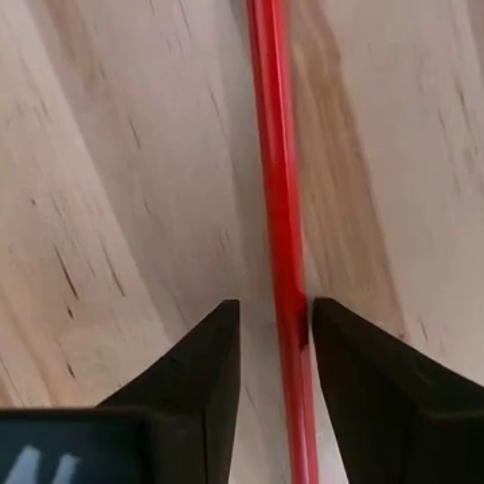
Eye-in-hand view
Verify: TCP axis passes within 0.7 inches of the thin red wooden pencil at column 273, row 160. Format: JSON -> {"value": false}
